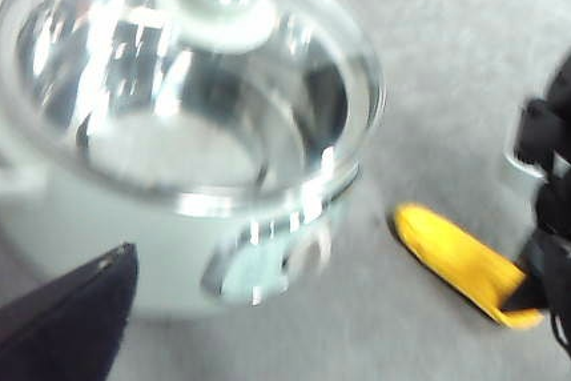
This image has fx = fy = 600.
The pot @ 65,204 is positioned to the gripper's left.
The forward offset of the pot @ 65,204 from the gripper's fingertips along the gripper's axis is 16.9 cm.
